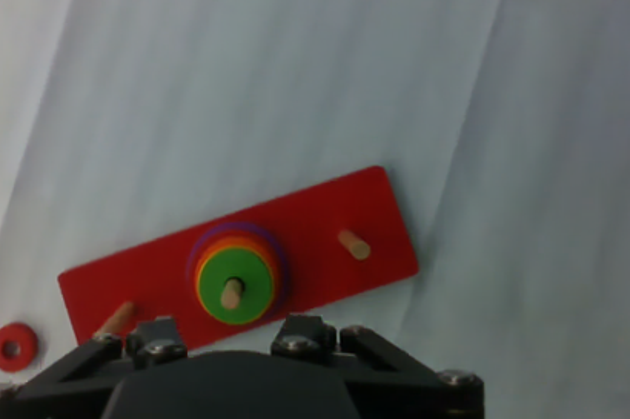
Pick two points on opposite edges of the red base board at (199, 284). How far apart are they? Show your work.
Physical span ≈ 17.7 cm
Edge pixels: (74, 326), (400, 218)
Apparent span = √((400 - 74)² + (326 - 218)²) = 343 px
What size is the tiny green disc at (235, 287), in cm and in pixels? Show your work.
Physical span ≈ 3.6 cm
Edge pixels: (235, 247), (235, 324)
Apparent span = 324 - 247 = 77 px
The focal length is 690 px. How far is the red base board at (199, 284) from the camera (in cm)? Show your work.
Distance = focal length · physical span / apparent span = 690 · 17.7 / 343 = 35.6 cm
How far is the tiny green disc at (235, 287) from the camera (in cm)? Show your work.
Distance = focal length · physical span / apparent span = 690 · 3.6 / 77 = 32.3 cm
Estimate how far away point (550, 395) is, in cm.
36.2
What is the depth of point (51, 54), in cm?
37.4
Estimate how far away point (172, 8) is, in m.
0.373
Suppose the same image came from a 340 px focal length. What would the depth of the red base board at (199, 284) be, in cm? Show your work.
Distance = focal length · physical span / apparent span = 340 · 17.7 / 343 = 17.5 cm
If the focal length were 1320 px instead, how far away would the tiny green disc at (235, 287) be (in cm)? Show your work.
Distance = focal length · physical span / apparent span = 1320 · 3.6 / 77 = 61.7 cm
